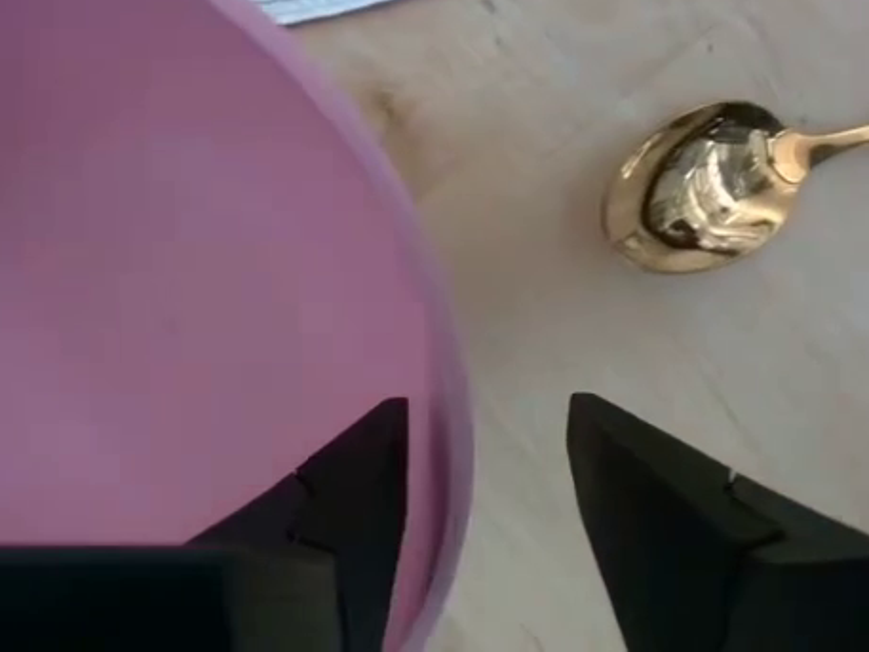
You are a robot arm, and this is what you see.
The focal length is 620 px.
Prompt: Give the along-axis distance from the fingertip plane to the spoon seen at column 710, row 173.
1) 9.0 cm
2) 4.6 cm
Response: 2) 4.6 cm

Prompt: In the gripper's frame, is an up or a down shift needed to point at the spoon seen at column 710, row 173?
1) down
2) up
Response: 2) up

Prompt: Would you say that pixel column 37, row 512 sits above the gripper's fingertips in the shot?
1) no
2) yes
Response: 1) no

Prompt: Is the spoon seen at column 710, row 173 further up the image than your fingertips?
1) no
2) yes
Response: 2) yes

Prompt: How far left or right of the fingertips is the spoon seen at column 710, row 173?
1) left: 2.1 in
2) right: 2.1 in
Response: 2) right: 2.1 in

